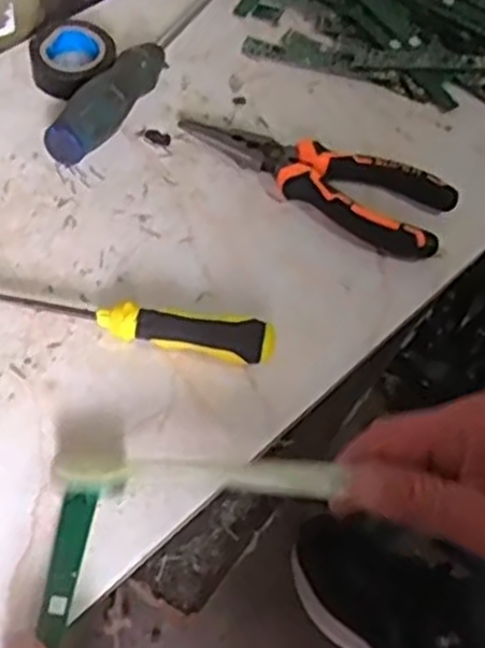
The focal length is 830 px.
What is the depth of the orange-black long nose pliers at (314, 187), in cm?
48.0
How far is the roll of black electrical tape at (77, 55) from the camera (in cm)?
51.4
